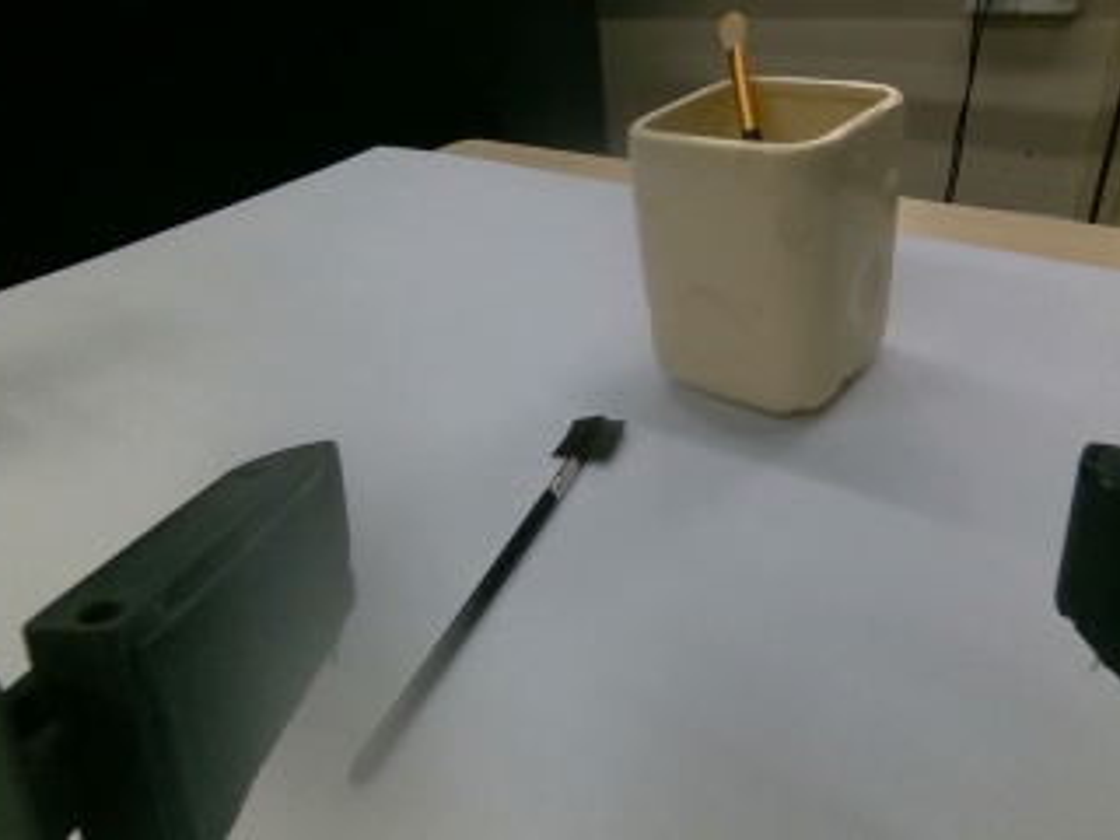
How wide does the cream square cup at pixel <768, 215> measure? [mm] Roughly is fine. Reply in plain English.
The cream square cup at pixel <768, 215> is roughly 94 millimeters across.
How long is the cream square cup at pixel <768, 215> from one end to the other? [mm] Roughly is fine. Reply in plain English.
The actual length of the cream square cup at pixel <768, 215> is close to 136 millimeters.
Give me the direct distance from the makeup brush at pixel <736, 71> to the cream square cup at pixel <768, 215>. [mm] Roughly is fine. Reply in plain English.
The real-world distance between the makeup brush at pixel <736, 71> and the cream square cup at pixel <768, 215> is approximately 87 millimeters.
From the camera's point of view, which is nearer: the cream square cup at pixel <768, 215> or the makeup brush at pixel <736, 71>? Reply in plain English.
The nearer to the camera, of the cream square cup at pixel <768, 215> and the makeup brush at pixel <736, 71>, is the cream square cup.
